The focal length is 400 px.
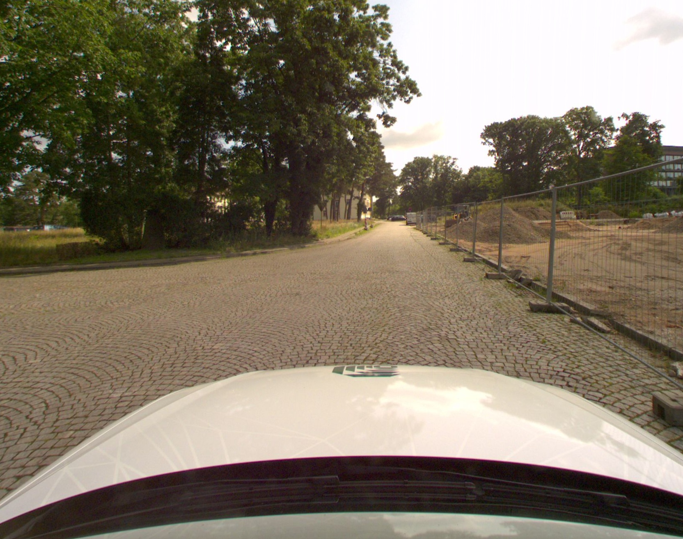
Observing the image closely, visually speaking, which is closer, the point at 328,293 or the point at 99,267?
the point at 328,293

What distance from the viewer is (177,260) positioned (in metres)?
18.2

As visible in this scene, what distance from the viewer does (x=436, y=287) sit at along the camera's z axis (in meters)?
8.63

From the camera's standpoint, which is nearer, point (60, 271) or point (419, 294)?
point (419, 294)

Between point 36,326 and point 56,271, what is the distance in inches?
422

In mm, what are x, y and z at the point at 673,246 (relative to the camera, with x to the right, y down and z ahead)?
(15117, -1001, 17449)

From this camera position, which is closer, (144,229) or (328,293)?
(328,293)

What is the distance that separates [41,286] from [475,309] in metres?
11.8

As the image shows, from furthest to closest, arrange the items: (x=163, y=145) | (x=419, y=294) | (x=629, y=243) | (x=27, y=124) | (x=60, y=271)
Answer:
1. (x=163, y=145)
2. (x=629, y=243)
3. (x=27, y=124)
4. (x=60, y=271)
5. (x=419, y=294)

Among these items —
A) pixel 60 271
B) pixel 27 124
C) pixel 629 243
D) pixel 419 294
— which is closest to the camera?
pixel 419 294

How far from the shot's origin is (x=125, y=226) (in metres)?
21.2

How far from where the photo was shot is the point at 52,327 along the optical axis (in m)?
6.63

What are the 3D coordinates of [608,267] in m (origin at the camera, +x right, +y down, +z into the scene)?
(8.33, -0.06, 12.13)

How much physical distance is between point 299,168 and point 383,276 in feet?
56.3

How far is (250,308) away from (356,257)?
8650 mm

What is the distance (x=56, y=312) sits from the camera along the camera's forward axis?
26.1ft

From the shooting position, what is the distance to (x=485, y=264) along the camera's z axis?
1163 cm

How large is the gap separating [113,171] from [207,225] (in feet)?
17.7

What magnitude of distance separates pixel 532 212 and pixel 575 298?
5459cm

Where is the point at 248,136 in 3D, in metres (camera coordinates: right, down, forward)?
(-5.86, -8.25, 24.35)

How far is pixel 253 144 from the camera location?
26829mm

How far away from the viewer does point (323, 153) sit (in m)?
23.8

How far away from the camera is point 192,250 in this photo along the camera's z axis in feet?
71.9
